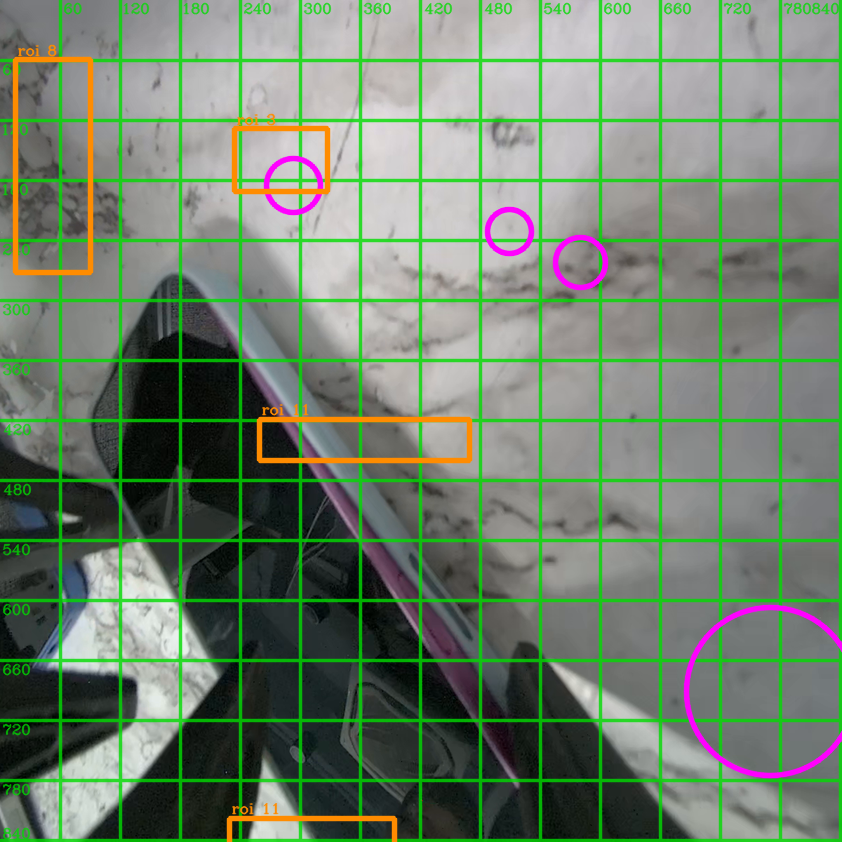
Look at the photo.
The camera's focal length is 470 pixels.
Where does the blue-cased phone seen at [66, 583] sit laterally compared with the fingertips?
0.113 meters to the left

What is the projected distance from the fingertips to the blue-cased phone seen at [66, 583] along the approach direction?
approx. 0.063 meters

